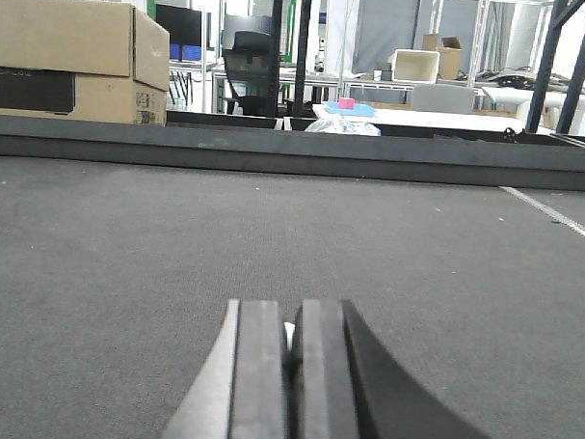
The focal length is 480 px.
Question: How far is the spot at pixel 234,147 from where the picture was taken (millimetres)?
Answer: roughly 956 millimetres

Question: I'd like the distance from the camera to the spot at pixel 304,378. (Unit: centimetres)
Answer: roughly 8.8 centimetres

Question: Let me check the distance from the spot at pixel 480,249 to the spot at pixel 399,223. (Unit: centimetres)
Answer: roughly 12.4 centimetres

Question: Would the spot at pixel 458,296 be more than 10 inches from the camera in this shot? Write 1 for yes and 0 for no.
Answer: 1

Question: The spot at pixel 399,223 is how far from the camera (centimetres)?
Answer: roughly 72.0 centimetres

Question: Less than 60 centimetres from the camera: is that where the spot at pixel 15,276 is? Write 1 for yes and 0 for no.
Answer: 1

